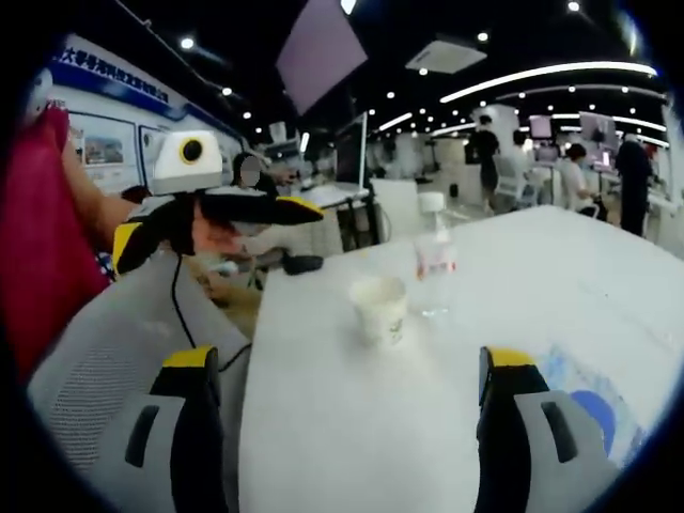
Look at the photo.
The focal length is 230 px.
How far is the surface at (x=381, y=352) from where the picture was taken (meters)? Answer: 0.27 m
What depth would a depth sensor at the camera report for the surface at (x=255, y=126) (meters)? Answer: 3.90 m
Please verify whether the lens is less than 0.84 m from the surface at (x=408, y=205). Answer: no
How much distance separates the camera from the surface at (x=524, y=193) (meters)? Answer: 2.13 m
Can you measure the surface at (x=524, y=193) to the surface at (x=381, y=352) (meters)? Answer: 2.99 m
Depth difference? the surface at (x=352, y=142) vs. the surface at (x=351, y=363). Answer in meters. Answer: 0.44 m
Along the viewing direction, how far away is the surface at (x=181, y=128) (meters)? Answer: 1.95 m
